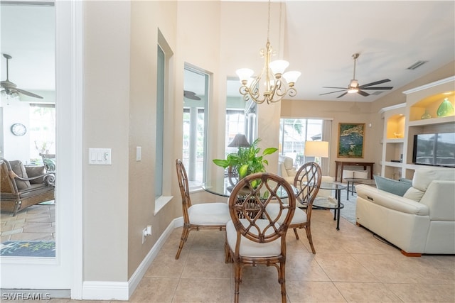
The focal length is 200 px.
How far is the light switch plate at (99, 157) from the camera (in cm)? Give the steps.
Edges: (88, 156), (111, 156)
Physical span: about 17.5 cm
Apparent span = 111 - 88 = 23 px
Depth = focal length * physical span / apparent span = 200 * 17.5 / 23 = 152.2 cm
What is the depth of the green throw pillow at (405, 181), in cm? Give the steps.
Edges: (398, 179), (412, 182)
Physical span: about 20.3 cm
Apparent span = sqrt((412 - 398)^2 + (182 - 179)^2) = 14 px
Depth = focal length * physical span / apparent span = 200 * 20.3 / 14 = 290.0 cm
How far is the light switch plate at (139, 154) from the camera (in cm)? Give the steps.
Edges: (138, 146), (138, 161)
Physical span: about 13.0 cm
Apparent span = 161 - 146 = 15 px
Depth = focal length * physical span / apparent span = 200 * 13.0 / 15 = 173.3 cm
